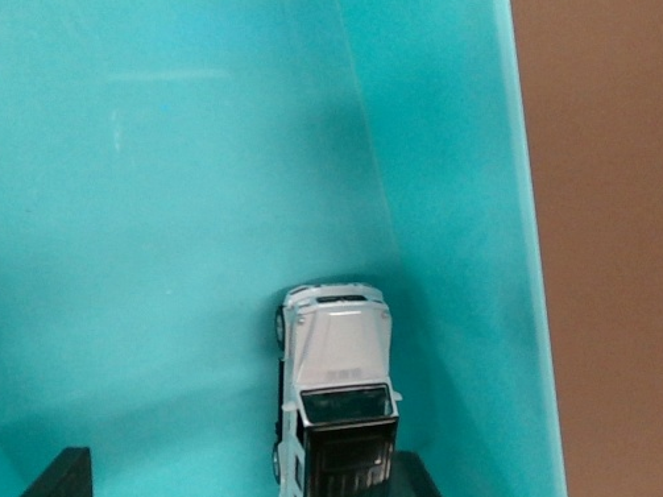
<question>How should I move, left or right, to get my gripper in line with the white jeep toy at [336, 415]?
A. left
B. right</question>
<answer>B. right</answer>
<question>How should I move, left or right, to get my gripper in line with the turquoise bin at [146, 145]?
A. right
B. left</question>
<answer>B. left</answer>
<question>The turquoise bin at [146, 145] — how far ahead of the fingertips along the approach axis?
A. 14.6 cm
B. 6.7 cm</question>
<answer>B. 6.7 cm</answer>
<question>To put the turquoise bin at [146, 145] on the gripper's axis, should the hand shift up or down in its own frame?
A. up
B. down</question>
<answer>A. up</answer>
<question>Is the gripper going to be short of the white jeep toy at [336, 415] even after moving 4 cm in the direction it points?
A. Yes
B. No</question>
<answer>A. Yes</answer>
